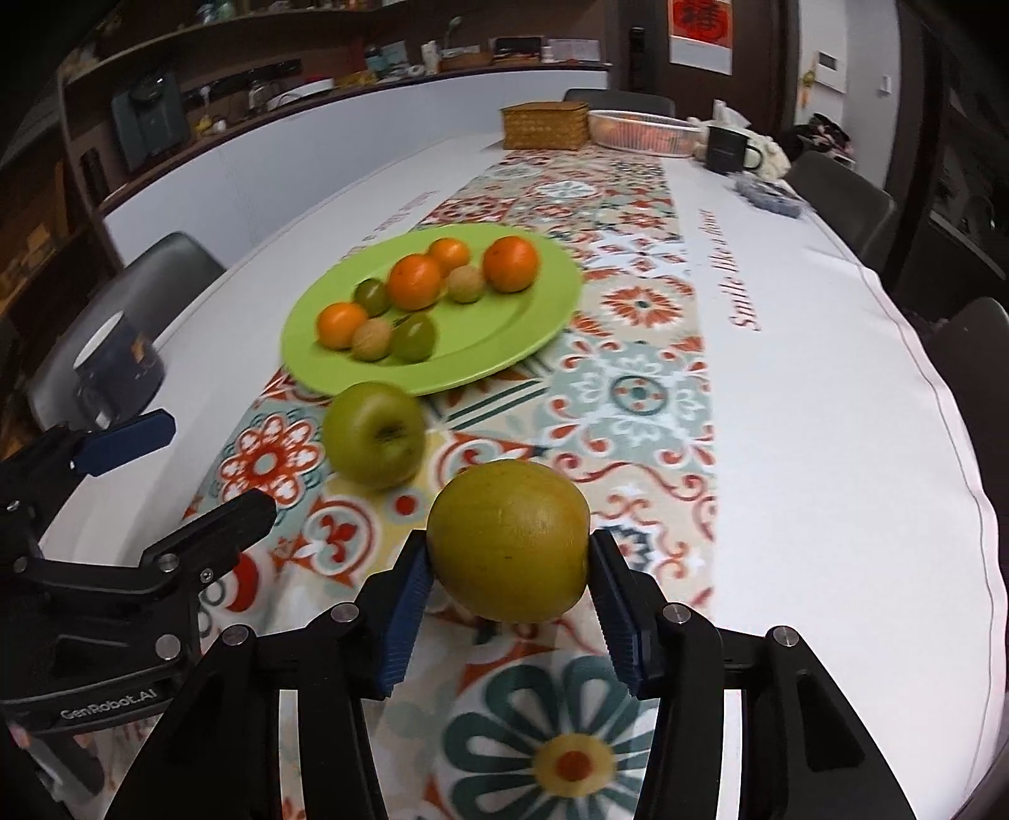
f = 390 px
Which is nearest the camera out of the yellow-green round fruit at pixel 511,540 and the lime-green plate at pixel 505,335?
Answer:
I'd say the yellow-green round fruit.
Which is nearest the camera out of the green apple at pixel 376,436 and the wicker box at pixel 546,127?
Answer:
I'd say the green apple.
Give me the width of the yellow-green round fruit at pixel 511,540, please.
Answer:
Best guess: 4 centimeters.
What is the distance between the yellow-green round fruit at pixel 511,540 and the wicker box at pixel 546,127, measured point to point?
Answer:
I get 82 centimeters.
